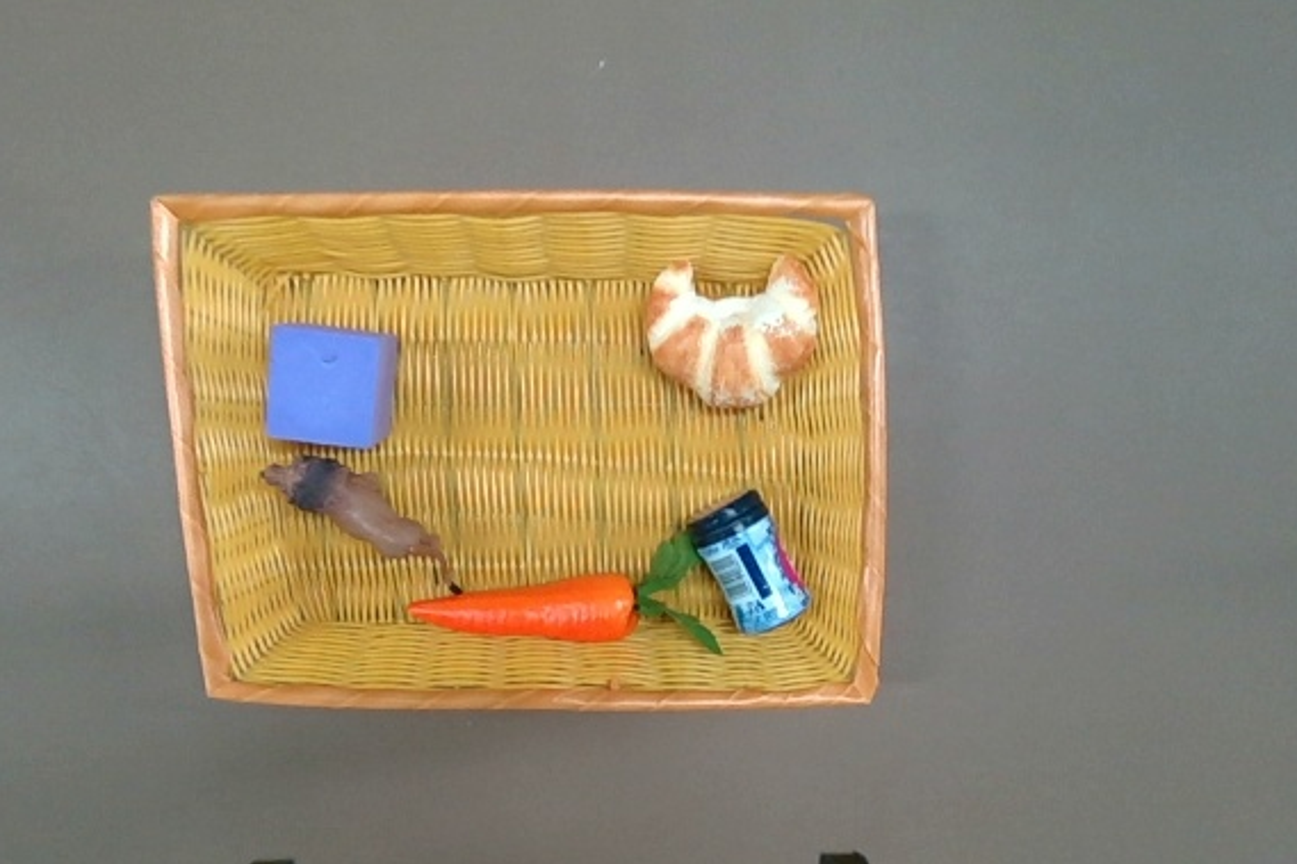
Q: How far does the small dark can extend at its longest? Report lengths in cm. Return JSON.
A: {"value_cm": 8.0}
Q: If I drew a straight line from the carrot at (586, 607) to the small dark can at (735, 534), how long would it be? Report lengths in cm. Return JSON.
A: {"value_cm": 9.9}
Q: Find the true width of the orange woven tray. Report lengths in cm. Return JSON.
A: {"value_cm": 39.3}
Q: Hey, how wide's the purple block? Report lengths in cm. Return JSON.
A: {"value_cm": 6.6}
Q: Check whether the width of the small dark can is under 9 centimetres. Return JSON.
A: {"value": true}
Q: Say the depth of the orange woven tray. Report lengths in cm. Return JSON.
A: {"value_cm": 55.4}
